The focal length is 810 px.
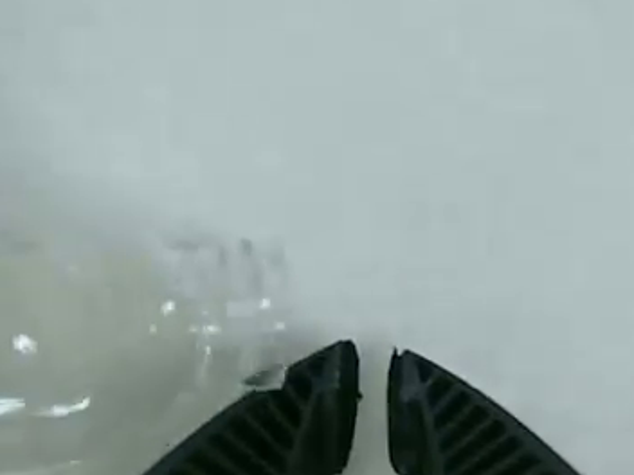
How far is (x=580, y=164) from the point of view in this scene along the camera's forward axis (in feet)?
0.45

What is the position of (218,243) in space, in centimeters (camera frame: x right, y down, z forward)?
(-1.7, 0.1, 14.4)

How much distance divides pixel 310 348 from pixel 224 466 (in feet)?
0.14

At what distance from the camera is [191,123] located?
0.465 ft

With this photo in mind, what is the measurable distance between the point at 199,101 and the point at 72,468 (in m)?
0.07

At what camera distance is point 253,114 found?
141mm

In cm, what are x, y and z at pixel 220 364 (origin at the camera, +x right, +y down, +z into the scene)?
(-1.7, 2.3, 14.6)

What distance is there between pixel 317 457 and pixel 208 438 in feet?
0.06

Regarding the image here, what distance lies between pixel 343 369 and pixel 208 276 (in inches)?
1.25

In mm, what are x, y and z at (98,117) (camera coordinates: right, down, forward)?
(-36, -20, 143)

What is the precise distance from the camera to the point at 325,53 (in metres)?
0.14

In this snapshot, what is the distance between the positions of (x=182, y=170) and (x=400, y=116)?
0.04 m

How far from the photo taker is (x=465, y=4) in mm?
136

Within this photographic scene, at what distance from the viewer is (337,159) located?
0.14 meters

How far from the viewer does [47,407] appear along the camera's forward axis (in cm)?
14.2

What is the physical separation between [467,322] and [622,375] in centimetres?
3.0

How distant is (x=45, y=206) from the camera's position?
0.473 feet

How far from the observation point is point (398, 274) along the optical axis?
142mm
